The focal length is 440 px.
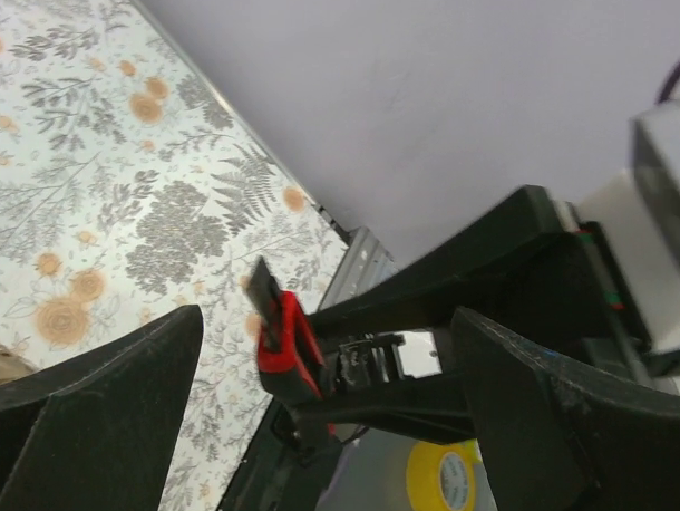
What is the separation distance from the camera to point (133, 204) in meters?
0.48

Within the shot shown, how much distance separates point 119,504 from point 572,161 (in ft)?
2.02

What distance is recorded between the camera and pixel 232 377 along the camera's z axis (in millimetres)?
499

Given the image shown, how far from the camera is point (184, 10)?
0.60 meters

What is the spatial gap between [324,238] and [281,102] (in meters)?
0.21

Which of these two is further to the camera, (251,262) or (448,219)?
(448,219)

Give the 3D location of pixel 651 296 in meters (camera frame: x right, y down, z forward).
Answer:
(0.102, 0.013, 0.143)

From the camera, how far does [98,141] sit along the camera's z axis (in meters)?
0.48

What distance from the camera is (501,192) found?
0.63 m

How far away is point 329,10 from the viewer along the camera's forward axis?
54.6cm

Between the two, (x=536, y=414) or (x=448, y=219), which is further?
(x=448, y=219)

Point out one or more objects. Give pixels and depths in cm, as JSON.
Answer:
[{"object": "knife", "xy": [282, 344], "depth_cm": 14.5}, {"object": "yellow tape roll", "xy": [457, 483], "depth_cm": 67.1}]

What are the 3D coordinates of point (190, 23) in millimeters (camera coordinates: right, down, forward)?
(-212, -327, 614)

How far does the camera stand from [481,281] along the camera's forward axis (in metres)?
0.18

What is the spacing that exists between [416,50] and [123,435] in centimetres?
55.6

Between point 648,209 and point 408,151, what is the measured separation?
50.9 cm

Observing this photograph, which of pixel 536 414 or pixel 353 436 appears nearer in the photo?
pixel 536 414

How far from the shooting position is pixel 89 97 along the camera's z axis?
19.17 inches
